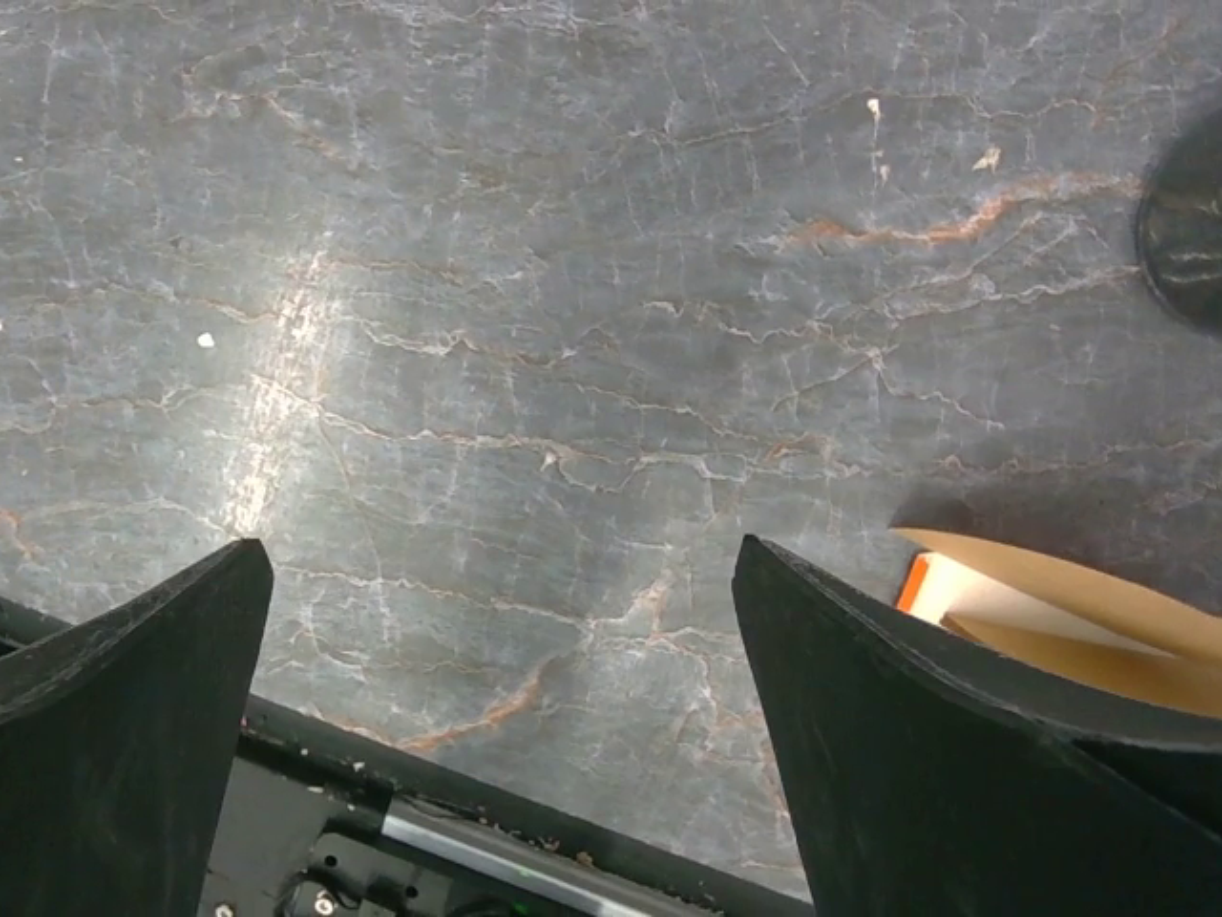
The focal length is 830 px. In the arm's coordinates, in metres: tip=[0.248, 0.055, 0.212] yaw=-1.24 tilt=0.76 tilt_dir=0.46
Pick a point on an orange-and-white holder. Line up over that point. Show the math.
Orange-and-white holder: at (946, 585)
Where the gripper would land: (560, 441)
Gap right in the image: about 0.158 m
Gap up in the image: about -0.057 m
Image right, in the arm's axes = (cos(yaw), sin(yaw)) = (cos(-1.24), sin(-1.24)) = (0.325, -0.946)
Image up, in the arm's axes = (-sin(yaw), cos(yaw)) = (0.946, 0.325)
Move = gap right * image right + gap up * image up = 0.158 * (0.325, -0.946) + (-0.057) * (0.946, 0.325) = (-0.003, -0.168) m
Target = tip + move = (0.248, 0.055) + (-0.003, -0.168) = (0.245, -0.113) m
Distance to move = sqrt((-0.003)^2 + (-0.168)^2) = 0.168 m
Lined up before moving (within 0.02 m)? 0.168 >= 0.02, so no
